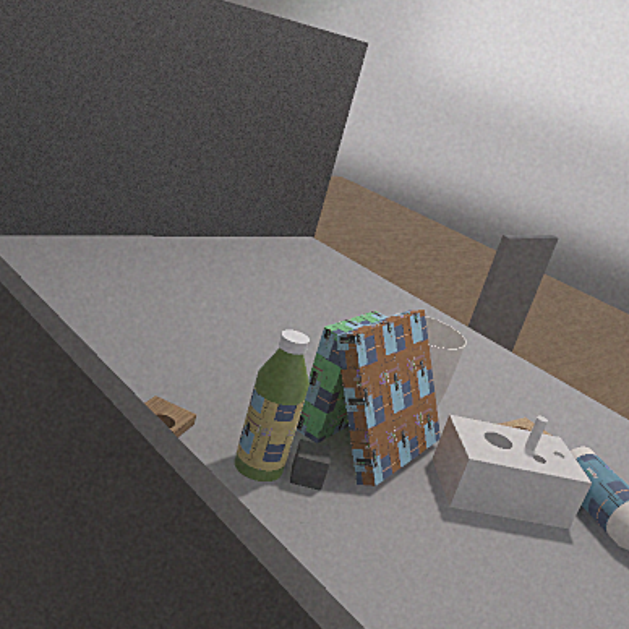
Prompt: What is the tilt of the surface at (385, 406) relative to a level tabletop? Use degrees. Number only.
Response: 62

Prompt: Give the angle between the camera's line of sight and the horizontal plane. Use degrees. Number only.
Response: 21

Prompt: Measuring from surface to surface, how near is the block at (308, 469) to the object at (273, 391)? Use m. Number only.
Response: 0.009

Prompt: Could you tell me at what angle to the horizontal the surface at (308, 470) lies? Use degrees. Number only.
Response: 90

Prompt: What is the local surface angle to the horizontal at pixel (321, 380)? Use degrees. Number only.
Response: 90

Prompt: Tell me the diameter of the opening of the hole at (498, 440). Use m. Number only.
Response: 0.036

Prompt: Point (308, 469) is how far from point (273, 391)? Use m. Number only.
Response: 0.106

